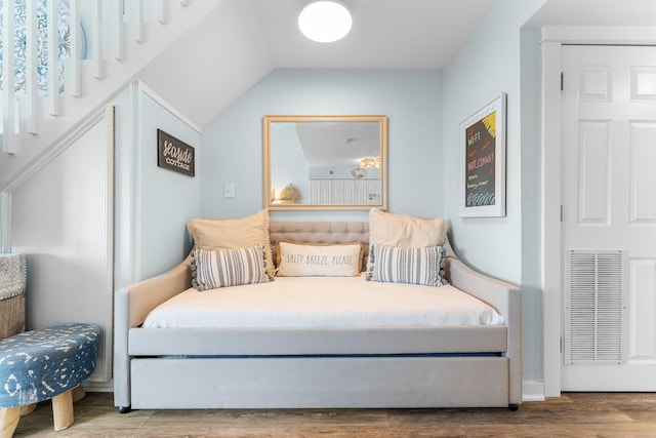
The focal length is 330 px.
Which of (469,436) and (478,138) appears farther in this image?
(478,138)

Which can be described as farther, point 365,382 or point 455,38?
point 455,38

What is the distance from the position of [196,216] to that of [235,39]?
4.25ft

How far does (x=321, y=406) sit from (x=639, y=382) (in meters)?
1.70

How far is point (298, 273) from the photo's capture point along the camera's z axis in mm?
2441

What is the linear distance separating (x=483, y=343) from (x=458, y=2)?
1.87 metres

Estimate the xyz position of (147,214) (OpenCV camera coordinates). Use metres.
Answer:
(-1.03, -0.02, 1.90)

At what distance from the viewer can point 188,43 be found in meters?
1.84

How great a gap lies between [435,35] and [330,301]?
6.12 feet

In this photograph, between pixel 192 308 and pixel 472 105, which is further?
pixel 472 105

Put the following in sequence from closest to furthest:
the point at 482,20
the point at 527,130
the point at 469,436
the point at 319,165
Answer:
the point at 469,436, the point at 527,130, the point at 482,20, the point at 319,165

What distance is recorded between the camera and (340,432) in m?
1.48

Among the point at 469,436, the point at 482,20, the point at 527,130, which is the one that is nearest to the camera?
the point at 469,436

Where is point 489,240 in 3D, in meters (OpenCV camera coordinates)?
(0.97, 0.13, 2.01)

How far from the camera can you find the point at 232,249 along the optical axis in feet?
7.16

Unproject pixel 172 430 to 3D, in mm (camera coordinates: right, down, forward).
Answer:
(-699, 951, 1503)

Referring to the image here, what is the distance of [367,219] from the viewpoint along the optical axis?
271 centimetres

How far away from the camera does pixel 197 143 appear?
2633 millimetres

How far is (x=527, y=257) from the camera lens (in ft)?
5.66

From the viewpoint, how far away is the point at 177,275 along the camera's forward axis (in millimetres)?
2018

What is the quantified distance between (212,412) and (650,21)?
9.68ft

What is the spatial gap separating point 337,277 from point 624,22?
2.15m

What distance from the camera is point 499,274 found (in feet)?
6.24
